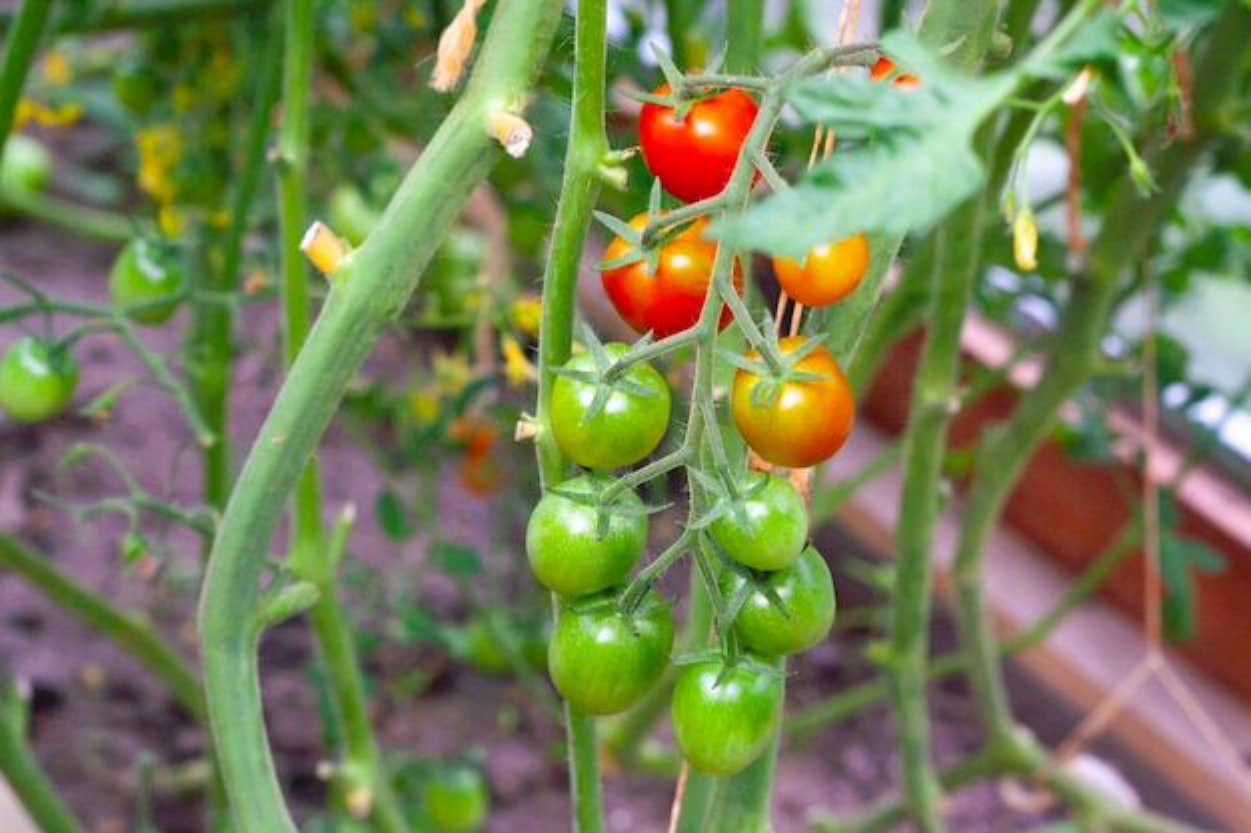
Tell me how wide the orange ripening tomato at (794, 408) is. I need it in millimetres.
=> 31
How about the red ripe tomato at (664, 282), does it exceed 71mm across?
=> No.
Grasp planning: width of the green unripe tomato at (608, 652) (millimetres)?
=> 28
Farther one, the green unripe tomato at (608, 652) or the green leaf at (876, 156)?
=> green unripe tomato
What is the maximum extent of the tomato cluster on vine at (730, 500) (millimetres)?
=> 165
